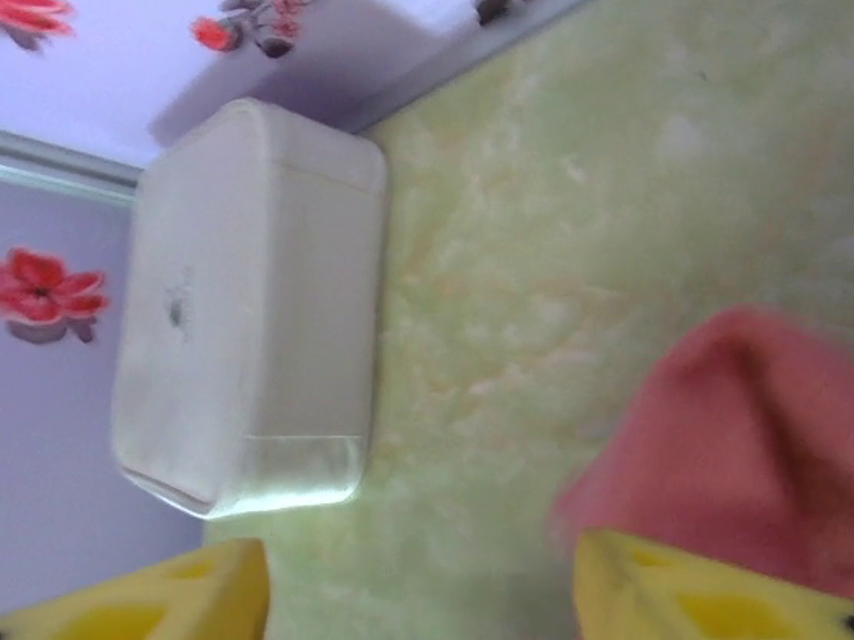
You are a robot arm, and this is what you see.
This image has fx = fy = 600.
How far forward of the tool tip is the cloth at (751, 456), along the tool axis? 8 centimetres
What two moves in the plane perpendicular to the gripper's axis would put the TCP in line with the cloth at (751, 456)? right by 11 centimetres and down by 4 centimetres
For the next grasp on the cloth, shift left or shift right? right
